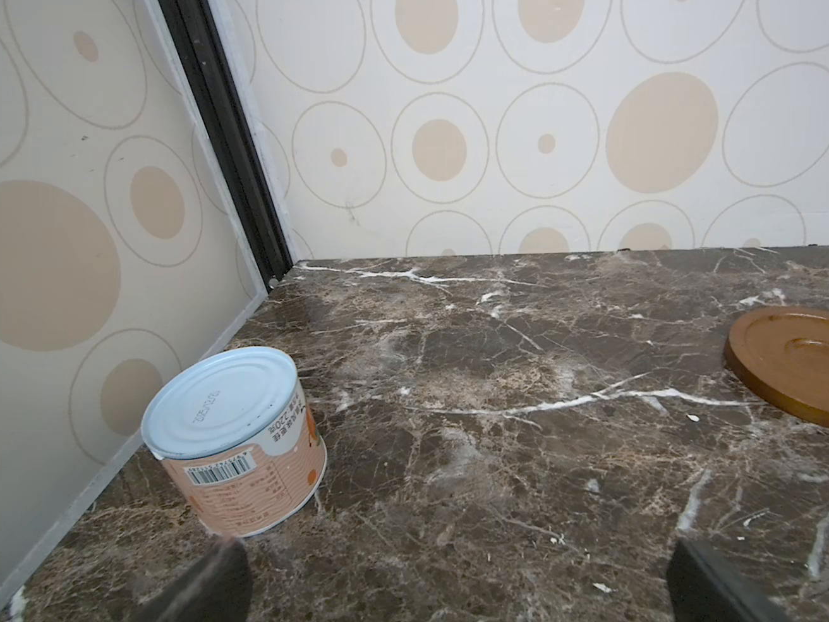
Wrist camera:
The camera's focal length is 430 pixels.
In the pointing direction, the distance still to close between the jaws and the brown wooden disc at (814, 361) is 180 millimetres.
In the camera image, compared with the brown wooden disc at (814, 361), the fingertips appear lower.
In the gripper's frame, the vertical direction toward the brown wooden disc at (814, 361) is down.
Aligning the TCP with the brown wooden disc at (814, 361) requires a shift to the right.
